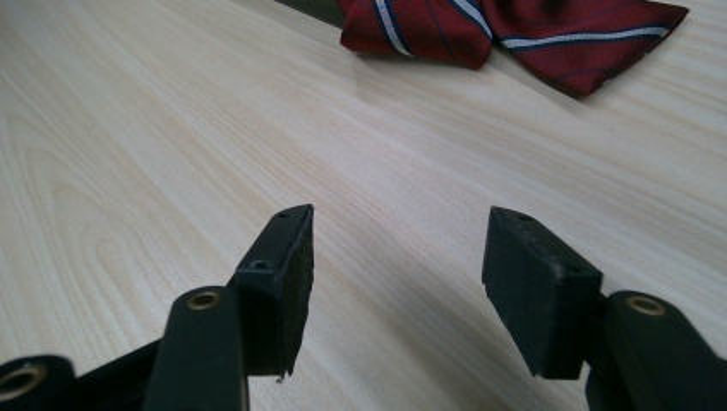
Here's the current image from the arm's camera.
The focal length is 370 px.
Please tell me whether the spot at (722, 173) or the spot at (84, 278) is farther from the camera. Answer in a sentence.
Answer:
Of the spot at (722, 173) and the spot at (84, 278), the more distant from the viewpoint is the spot at (84, 278).
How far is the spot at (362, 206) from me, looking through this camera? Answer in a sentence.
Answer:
Looking through the camera, the spot at (362, 206) is about 14.8cm away.
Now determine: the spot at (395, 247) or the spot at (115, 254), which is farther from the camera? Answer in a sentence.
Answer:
Of the spot at (395, 247) and the spot at (115, 254), the more distant from the viewpoint is the spot at (115, 254).
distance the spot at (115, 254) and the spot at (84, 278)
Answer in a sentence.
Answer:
The estimated distance from the spot at (84, 278) to the spot at (115, 254) is 1.6cm.
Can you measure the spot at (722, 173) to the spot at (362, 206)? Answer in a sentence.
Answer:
The spot at (722, 173) and the spot at (362, 206) sit about 12.3cm from each other.
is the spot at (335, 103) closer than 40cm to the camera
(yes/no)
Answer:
Yes
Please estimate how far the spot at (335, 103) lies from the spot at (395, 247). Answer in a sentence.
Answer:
The 3D distance between the spot at (335, 103) and the spot at (395, 247) comes to 7.8cm.
